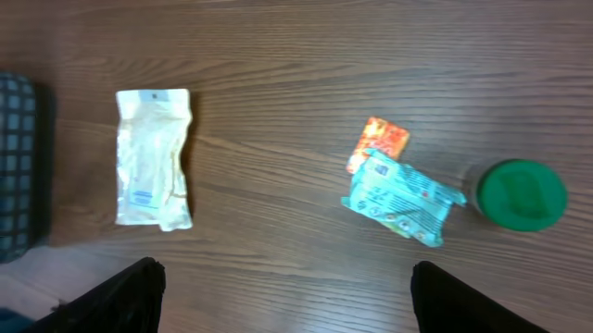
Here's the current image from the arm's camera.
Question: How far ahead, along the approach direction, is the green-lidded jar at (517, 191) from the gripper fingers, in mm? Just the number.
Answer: 167

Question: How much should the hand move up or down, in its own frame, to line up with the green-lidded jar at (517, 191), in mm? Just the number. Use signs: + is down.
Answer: 63

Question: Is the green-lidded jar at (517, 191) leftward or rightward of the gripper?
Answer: right

